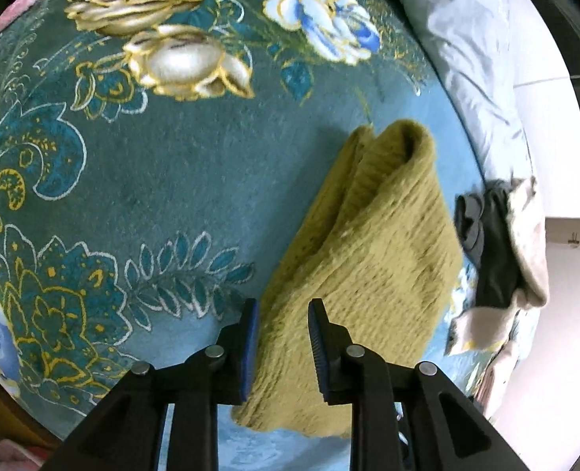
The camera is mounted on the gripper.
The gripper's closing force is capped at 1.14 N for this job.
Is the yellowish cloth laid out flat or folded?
It is loosely folded, with raised ridges.

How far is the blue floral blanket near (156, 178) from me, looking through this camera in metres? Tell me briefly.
The blue floral blanket near (156, 178) has a depth from the camera of 0.160 meters.

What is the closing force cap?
The closing force is capped at 1.14 N.

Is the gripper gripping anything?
No, its black fingers are open over the yellowish cloth and don't appear to be gripping anything.

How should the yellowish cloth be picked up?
Pinch a raised fold gently.

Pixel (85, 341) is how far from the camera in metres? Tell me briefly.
Pixel (85, 341) has a depth from the camera of 0.130 meters.

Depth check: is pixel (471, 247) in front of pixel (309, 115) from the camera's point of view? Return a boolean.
false

